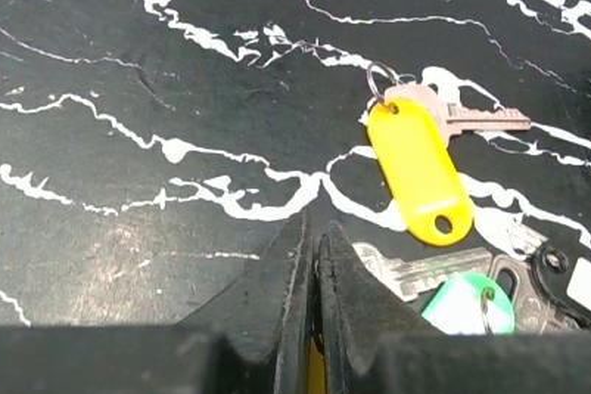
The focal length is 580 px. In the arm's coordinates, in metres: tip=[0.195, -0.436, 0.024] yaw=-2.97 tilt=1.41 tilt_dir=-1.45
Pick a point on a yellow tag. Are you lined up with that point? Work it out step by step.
Yellow tag: pixel (419, 168)
Going straight down, the gripper lands at: (304, 242)
Offset right in the picture ≈ 0.033 m
Offset up in the picture ≈ 0.025 m
Picture right, in the arm's axes = (cos(yaw), sin(yaw)) = (cos(-2.97), sin(-2.97)) = (-0.985, -0.171)
Picture up, in the arm's axes = (-sin(yaw), cos(yaw)) = (0.171, -0.985)
Move = offset right · picture right + offset up · picture up = 0.033 · (-0.985, -0.171) + 0.025 · (0.171, -0.985) = (-0.028, -0.030) m
Target = tip + move = (0.195, -0.436) + (-0.028, -0.030) = (0.167, -0.466) m
Length of the move = √((-0.028)² + (-0.030)²) = 0.041 m
Lined up (within 0.02 m)? 0.041 ≥ 0.02, so no
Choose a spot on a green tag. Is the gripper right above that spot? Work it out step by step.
Green tag: pixel (466, 304)
Going straight down, the gripper lands at: (304, 242)
Offset right in the picture ≈ 0.042 m
Offset up in the picture ≈ -0.015 m
Picture right, in the arm's axes = (cos(yaw), sin(yaw)) = (cos(-2.97), sin(-2.97)) = (-0.985, -0.171)
Picture up, in the arm's axes = (-sin(yaw), cos(yaw)) = (0.171, -0.985)
Move = offset right · picture right + offset up · picture up = 0.042 · (-0.985, -0.171) + (-0.015) · (0.171, -0.985) = (-0.044, 0.008) m
Target = tip + move = (0.195, -0.436) + (-0.044, 0.008) = (0.151, -0.428) m
Length of the move = √((-0.044)² + 0.008²) = 0.045 m
Lined up (within 0.02 m)? 0.045 ≥ 0.02, so no
